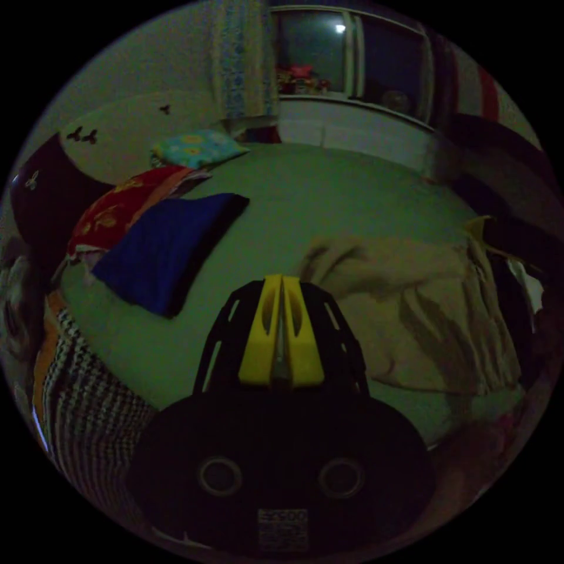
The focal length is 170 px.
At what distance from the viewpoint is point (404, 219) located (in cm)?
44.6

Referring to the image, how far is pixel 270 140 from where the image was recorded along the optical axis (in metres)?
1.249

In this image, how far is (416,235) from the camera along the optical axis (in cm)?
39.7

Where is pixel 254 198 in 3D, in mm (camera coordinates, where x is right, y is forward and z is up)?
(-103, 502, 298)

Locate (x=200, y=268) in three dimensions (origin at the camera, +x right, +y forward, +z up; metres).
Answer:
(-0.188, 0.336, 0.042)

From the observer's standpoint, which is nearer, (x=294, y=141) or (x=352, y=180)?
(x=352, y=180)

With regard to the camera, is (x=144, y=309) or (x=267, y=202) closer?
(x=144, y=309)

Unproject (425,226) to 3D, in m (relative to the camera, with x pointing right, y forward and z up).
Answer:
(0.488, 0.432, 0.213)

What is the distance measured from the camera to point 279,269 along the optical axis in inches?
12.99

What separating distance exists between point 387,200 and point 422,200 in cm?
29.2

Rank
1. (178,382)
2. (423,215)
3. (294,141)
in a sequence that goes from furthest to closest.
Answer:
1. (294,141)
2. (423,215)
3. (178,382)

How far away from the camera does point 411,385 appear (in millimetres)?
193

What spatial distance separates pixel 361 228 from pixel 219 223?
0.370m

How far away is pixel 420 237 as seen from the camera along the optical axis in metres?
0.394

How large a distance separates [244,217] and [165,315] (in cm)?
32.2

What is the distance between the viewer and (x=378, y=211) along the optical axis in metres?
0.459

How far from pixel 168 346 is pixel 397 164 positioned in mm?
1934

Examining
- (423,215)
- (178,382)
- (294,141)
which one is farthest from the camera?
(294,141)

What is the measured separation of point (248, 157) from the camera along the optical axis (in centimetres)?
90.9

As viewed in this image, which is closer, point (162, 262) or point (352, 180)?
point (162, 262)

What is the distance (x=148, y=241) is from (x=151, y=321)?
0.688 ft

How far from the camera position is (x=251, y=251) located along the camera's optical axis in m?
0.359

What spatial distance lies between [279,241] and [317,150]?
1.209m
